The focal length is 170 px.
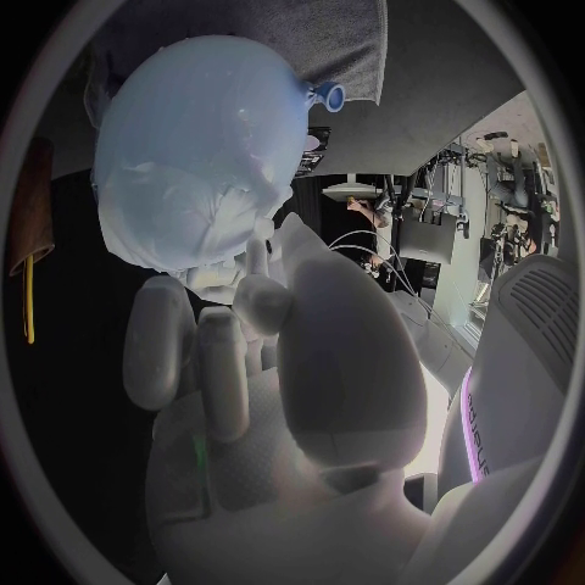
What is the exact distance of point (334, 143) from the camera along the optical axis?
309mm

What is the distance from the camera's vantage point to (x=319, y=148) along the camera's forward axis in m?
0.33

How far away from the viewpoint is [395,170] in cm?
42.2

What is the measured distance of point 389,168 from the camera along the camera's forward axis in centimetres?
42.4

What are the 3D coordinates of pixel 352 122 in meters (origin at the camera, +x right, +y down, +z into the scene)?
(0.115, -0.239, 0.218)

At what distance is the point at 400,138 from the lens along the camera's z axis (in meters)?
0.23

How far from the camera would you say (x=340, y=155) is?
1.241 ft

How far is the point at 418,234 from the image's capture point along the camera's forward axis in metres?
1.02

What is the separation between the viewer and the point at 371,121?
203 mm

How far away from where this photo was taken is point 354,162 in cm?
42.3
